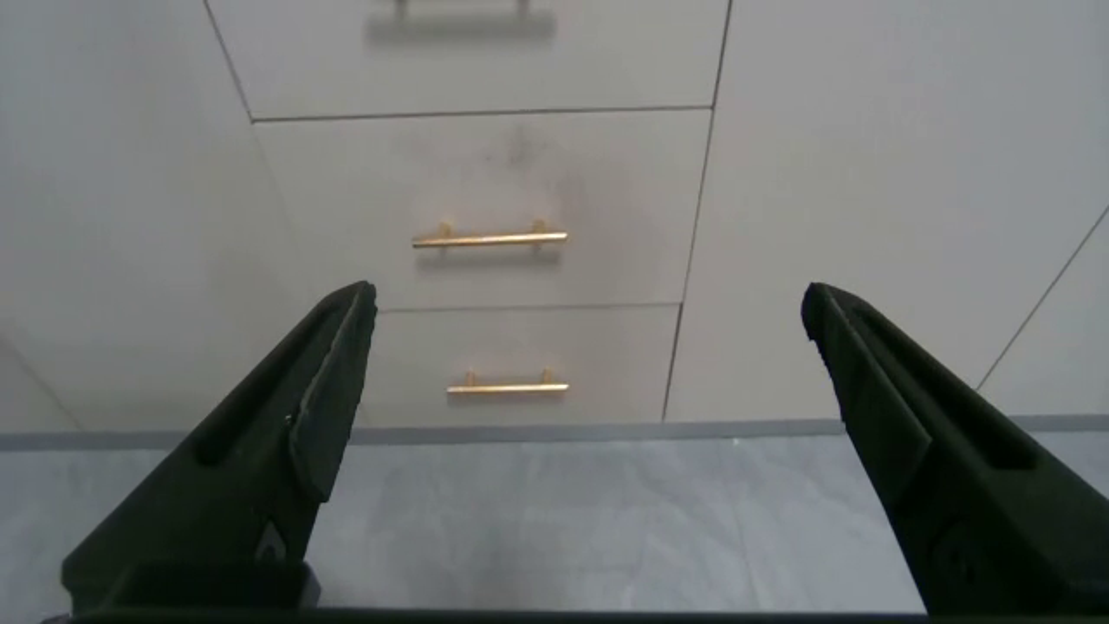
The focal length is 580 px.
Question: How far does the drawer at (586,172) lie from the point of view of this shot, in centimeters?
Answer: 51.9

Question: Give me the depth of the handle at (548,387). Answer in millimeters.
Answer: 691

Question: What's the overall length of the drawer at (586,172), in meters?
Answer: 0.391

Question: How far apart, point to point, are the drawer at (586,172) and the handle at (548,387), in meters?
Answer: 0.279

